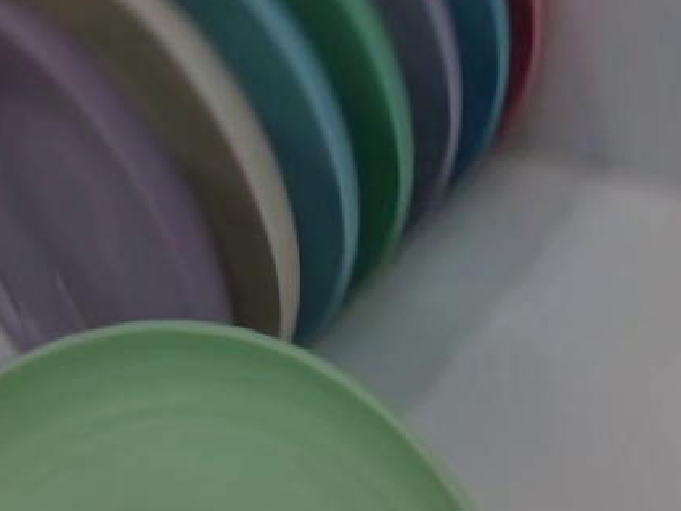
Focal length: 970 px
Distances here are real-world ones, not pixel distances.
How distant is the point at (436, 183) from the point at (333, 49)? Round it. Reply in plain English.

Just about 0.09 m.

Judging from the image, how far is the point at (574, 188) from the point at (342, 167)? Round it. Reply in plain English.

Just about 0.17 m.

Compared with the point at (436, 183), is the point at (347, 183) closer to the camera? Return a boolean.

True

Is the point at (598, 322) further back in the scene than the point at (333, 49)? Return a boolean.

True

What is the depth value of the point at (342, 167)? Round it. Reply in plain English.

Estimated at 0.35 m.

